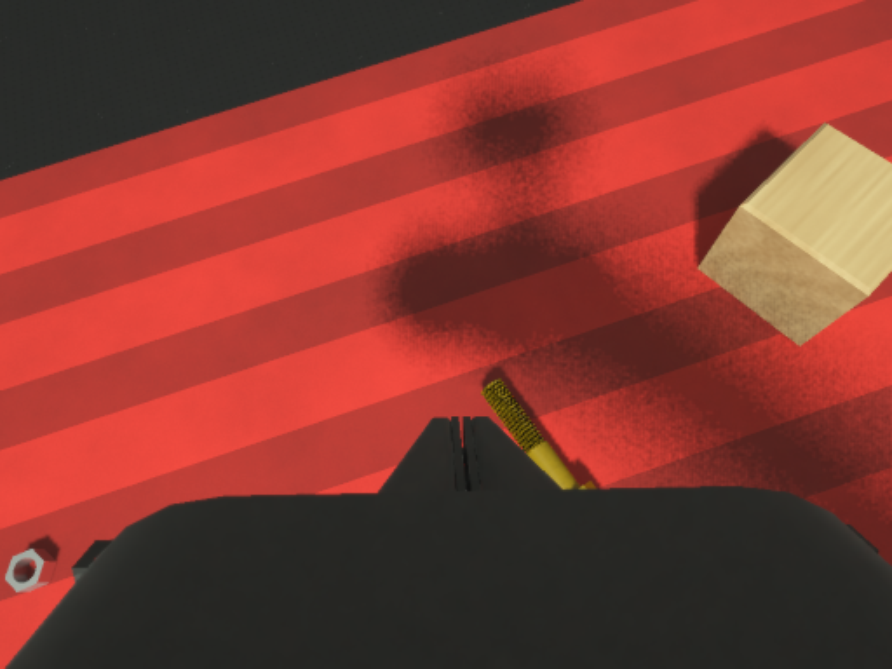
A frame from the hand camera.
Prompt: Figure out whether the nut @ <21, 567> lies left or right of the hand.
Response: left

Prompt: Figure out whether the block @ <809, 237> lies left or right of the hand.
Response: right

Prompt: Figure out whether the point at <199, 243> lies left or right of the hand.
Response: left

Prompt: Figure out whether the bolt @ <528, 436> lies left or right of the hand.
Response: right

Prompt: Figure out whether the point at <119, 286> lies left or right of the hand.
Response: left

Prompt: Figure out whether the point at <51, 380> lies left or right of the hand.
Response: left

